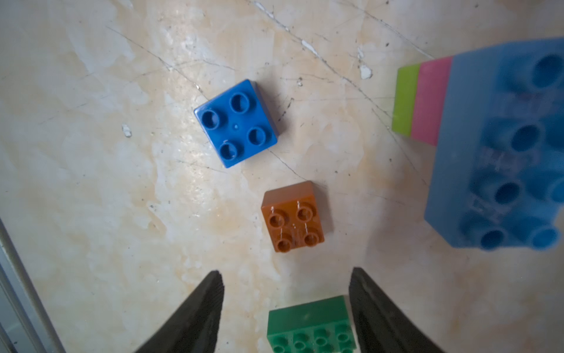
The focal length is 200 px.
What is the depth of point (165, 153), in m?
0.127
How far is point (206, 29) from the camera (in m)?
0.104
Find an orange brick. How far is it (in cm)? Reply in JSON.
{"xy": [293, 216], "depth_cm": 11.8}
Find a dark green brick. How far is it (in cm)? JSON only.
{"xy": [311, 326], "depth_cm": 14.6}
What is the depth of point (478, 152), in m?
0.065
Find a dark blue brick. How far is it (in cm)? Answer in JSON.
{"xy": [236, 124], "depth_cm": 10.1}
